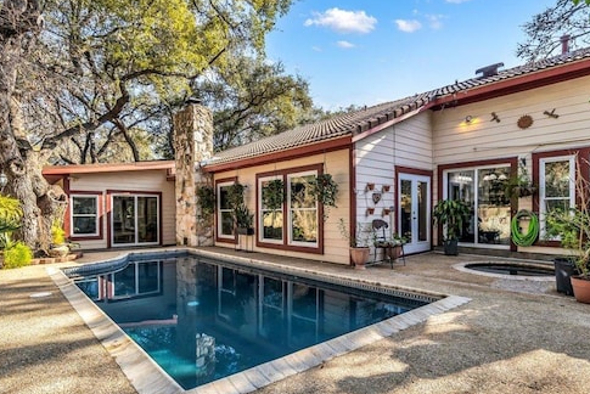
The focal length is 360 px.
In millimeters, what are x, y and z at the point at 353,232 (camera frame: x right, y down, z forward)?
(1247, 779, 7660)

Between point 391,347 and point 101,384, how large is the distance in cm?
245

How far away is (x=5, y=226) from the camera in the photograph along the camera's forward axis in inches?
119

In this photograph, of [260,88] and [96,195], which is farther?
[260,88]

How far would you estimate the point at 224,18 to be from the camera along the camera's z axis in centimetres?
1045

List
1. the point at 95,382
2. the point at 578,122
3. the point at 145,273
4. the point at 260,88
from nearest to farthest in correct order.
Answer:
1. the point at 95,382
2. the point at 578,122
3. the point at 145,273
4. the point at 260,88

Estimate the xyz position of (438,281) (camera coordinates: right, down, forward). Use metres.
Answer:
(2.40, 1.42, 5.97)

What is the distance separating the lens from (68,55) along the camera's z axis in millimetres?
7197

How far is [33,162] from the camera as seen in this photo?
9.37 m

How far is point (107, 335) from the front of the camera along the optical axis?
12.0ft

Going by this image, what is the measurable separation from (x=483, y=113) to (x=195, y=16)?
28.7ft

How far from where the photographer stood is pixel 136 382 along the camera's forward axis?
2643 mm

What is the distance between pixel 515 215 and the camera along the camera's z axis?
8.10 m

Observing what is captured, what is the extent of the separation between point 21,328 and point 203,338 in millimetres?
2014

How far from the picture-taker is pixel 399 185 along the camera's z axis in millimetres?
8686

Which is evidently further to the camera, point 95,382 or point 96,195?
point 96,195

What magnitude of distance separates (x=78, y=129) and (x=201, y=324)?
8455mm

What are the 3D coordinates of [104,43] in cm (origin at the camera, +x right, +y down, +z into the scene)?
(-595, -477, 1143)

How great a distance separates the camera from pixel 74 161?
1981 cm

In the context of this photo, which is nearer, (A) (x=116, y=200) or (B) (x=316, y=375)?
(B) (x=316, y=375)

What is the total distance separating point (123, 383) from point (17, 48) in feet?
19.3

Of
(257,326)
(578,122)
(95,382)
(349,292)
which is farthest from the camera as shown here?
(578,122)

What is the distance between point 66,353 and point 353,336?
2713mm
